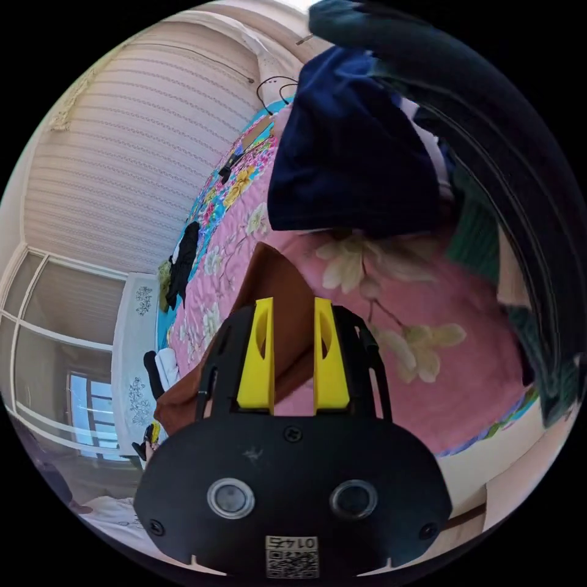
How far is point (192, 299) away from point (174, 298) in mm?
439

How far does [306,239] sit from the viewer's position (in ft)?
0.850

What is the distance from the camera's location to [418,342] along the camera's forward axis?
13.2 centimetres

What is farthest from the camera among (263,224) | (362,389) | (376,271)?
(263,224)

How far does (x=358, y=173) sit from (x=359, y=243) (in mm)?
90

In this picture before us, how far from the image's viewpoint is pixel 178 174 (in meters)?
0.976

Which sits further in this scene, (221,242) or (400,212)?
(221,242)

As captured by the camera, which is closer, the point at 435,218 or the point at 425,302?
the point at 435,218

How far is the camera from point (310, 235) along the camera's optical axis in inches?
10.03

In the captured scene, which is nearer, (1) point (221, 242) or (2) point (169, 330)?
(1) point (221, 242)

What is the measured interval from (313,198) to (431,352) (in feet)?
0.614

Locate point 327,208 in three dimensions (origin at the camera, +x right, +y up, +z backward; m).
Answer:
(0.031, 0.088, -0.150)

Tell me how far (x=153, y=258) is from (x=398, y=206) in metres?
2.128

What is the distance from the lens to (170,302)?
895 mm

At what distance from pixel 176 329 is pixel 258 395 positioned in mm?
885

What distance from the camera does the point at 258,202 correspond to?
375 mm

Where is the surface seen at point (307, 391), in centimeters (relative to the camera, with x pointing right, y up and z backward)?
(1.5, -12.0, -20.4)

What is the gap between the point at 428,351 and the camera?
124 millimetres

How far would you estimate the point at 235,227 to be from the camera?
0.441 meters

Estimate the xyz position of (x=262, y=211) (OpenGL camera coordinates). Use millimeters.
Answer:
(-77, 200, -355)

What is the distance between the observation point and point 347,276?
0.196 meters

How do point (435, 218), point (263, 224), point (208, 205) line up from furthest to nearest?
point (208, 205), point (263, 224), point (435, 218)

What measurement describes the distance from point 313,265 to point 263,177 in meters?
0.375
